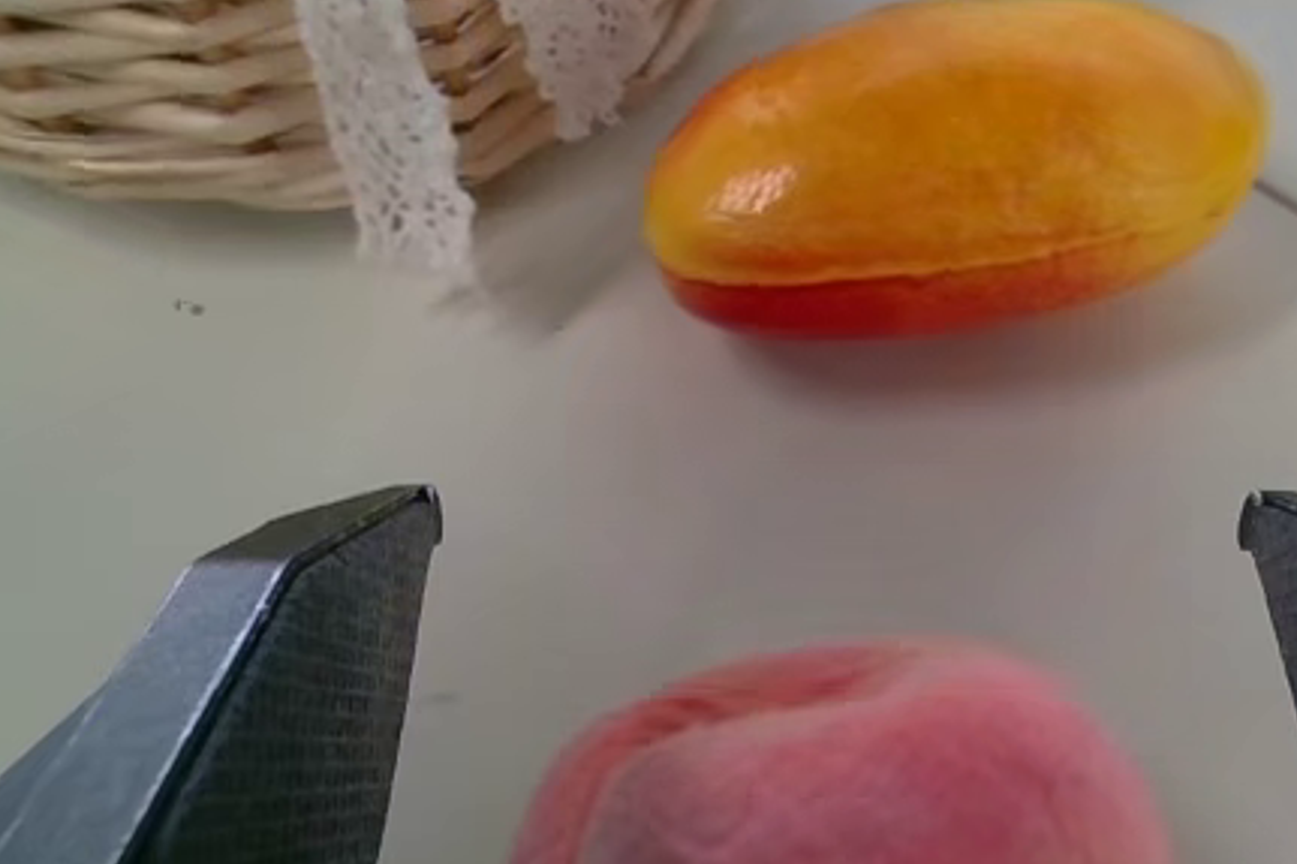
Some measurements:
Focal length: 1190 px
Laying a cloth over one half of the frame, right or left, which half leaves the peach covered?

right

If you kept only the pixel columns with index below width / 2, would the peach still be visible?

no

